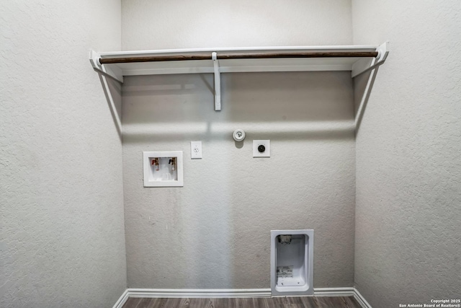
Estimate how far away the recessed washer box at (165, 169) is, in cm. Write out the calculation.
Edge pixels: (142, 169), (183, 169)
Real size ≈ 30.0 cm
Size in pixels = 183 - 142 = 41 px
Focal length ≈ 180 px
Depth = focal length × real size / size in pixels = 180 × 30.0 / 41 = 131.7 cm
